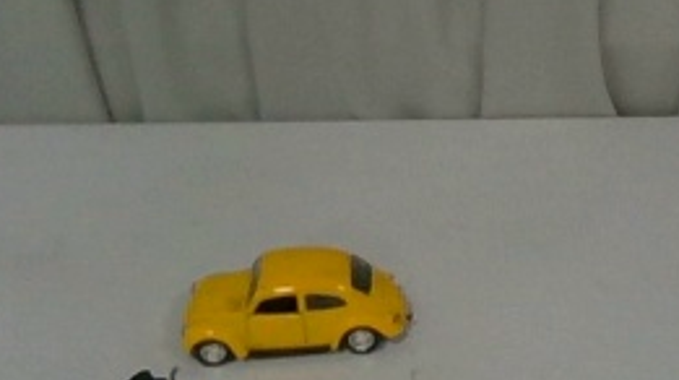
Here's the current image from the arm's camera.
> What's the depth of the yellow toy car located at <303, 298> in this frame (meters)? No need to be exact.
Its depth is about 0.45 m.
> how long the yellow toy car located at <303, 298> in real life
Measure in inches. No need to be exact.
That's around 4 in.
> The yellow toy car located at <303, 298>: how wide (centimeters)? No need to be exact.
Something like 5 cm.
